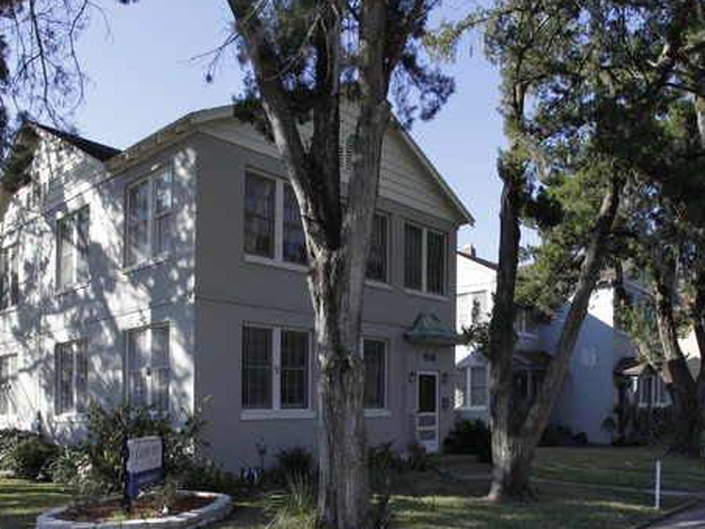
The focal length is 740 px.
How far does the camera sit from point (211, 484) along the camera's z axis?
12673 millimetres

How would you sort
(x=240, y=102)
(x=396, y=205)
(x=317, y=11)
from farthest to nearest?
(x=396, y=205) → (x=240, y=102) → (x=317, y=11)

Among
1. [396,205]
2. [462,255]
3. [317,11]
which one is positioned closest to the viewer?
[317,11]

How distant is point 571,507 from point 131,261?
1001 cm

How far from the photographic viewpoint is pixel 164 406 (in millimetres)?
14058

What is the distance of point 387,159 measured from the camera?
58.3 feet

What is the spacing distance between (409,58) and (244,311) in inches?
228

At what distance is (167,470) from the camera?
12.1 meters

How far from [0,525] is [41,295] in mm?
9502

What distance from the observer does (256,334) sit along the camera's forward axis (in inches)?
579

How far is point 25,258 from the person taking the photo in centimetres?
2042

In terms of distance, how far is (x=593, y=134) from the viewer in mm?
11990

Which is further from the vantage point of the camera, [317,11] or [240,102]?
[240,102]

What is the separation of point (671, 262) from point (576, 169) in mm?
6739

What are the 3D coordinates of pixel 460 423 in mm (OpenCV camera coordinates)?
(2831, 4148, 19044)

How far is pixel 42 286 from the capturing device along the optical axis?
19.3 meters

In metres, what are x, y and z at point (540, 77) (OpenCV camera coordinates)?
(3.39, -3.38, 13.11)

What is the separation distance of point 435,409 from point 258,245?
679cm

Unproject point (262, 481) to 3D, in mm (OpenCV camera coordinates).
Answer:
(-1641, 3991, 13661)

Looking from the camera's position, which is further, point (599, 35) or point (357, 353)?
point (599, 35)

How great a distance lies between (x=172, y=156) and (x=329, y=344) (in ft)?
23.1

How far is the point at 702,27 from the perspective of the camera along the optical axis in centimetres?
1138

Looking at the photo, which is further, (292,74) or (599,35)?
(599,35)
